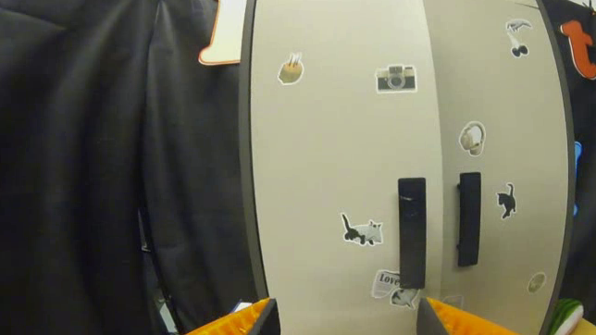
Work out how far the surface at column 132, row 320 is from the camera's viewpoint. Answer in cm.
57.1 cm
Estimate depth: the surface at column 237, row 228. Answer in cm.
77.0 cm
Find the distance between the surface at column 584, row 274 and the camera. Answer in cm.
57.3 cm
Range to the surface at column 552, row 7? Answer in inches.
22.9 in
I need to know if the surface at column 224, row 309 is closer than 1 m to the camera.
yes
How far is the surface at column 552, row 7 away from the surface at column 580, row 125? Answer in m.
0.495 m
